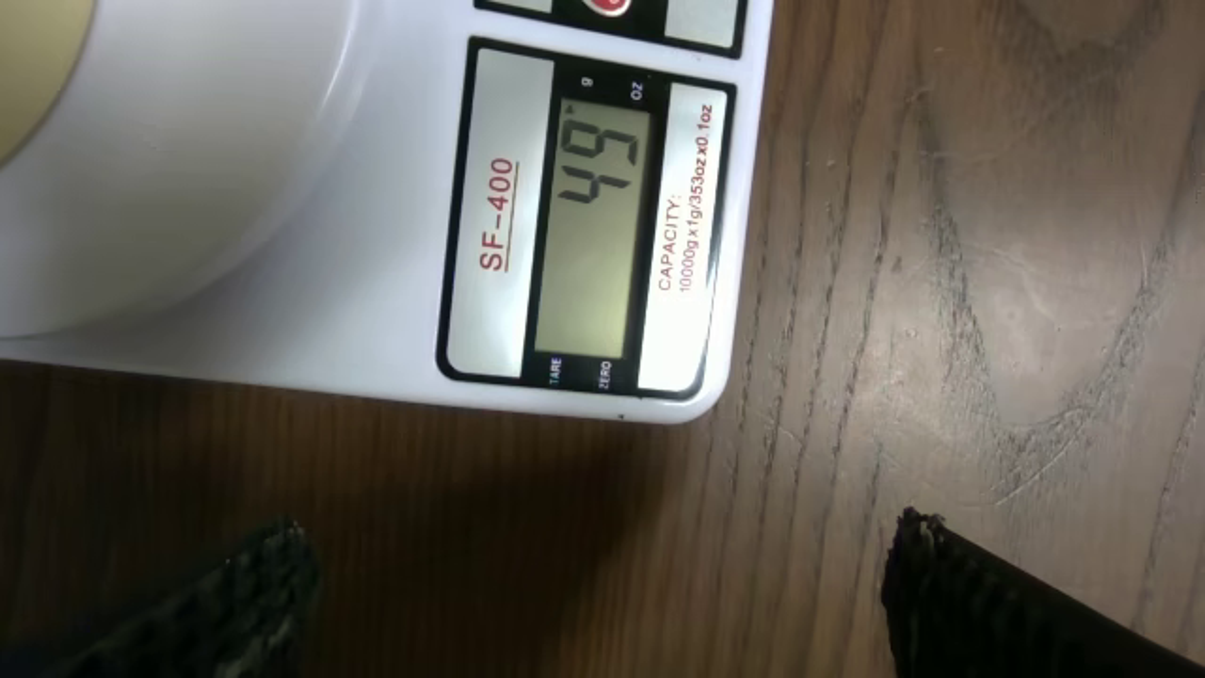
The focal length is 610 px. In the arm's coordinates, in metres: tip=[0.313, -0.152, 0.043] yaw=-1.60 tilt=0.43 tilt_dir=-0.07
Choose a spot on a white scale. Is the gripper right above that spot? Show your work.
White scale: pixel (247, 209)
Spot straight below the gripper: (597, 473)
Gap right in the picture ~ -0.064 m
Gap up in the picture ~ 0.055 m
Picture right, in the arm's axes = (cos(yaw), sin(yaw)) = (cos(-1.60), sin(-1.60)) = (-0.029, -1.000)
Picture up, in the arm's axes = (-sin(yaw), cos(yaw)) = (1.000, -0.029)
Move = gap right * picture right + gap up * picture up = -0.064 * (-0.029, -1.000) + 0.055 * (1.000, -0.029) = (0.057, 0.062) m
Target = tip + move = (0.313, -0.152) + (0.057, 0.062) = (0.370, -0.090) m
Distance to move = sqrt(0.057**2 + 0.062**2) = 0.084 m
Lined up (within 0.02 m)? 0.084 >= 0.02, so no
